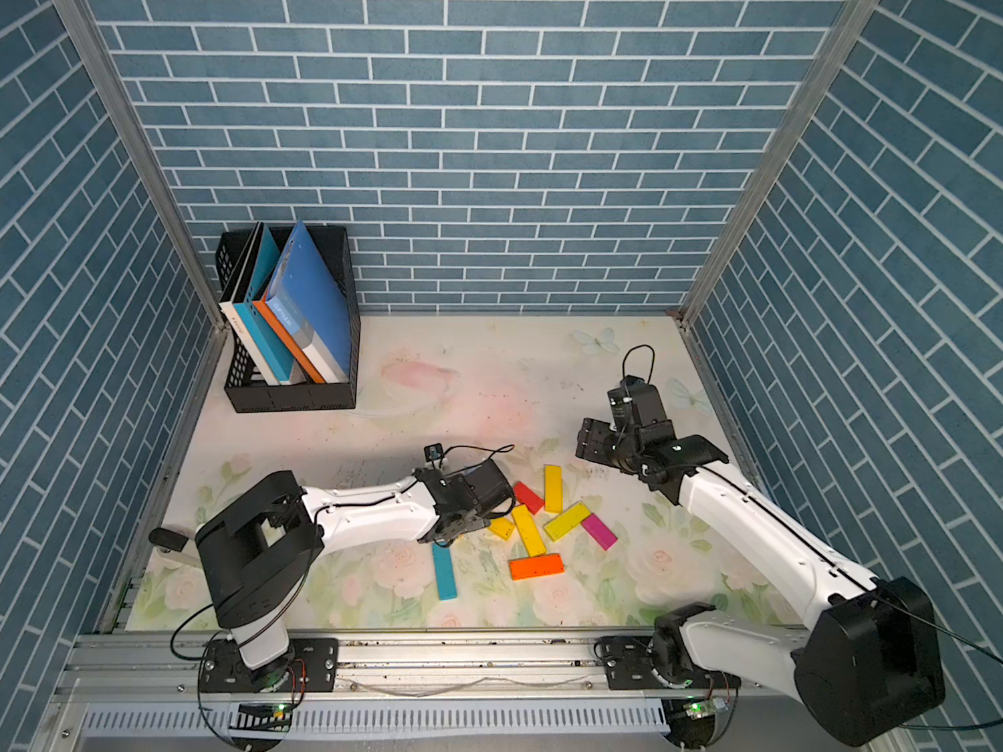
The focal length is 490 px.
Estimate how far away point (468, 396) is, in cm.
108.8
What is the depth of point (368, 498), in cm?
54.1
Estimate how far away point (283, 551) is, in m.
0.45
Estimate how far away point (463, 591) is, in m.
0.83
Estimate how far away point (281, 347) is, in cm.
92.4
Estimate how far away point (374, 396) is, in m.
1.08
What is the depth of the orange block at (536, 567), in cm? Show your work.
Opposite edges: (509, 571), (563, 563)
True size ~ 9.5 cm
Size in pixels = sqrt((563 - 509)**2 + (571 - 563)**2) = 55 px
Depth = focal length * true size / size in pixels = 490 * 9.5 / 55 = 84.6 cm
